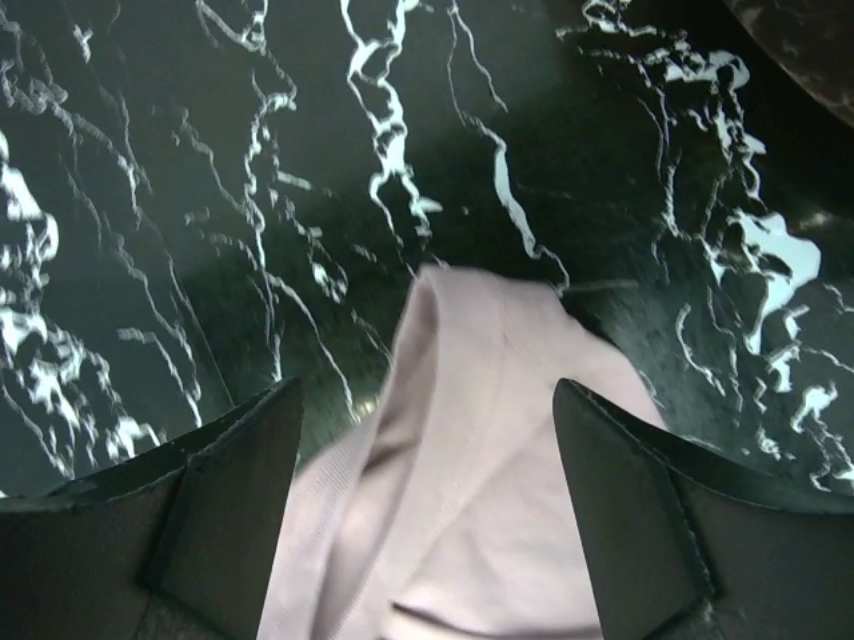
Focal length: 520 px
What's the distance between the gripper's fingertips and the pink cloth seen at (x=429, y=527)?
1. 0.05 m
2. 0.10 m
2
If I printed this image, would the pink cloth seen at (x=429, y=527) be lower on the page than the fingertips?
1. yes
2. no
1
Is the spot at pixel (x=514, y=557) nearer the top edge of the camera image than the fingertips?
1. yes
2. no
2
